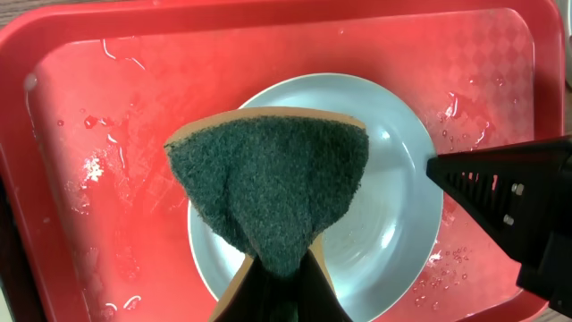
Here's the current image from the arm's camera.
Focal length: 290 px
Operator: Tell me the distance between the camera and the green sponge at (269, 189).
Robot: 7.6 cm.
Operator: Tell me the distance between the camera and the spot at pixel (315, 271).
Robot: 7.6 cm.
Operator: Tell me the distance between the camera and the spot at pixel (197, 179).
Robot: 7.6 cm.
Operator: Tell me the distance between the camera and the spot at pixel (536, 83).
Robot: 25.7 cm.
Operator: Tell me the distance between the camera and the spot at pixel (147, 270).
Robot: 19.3 cm.
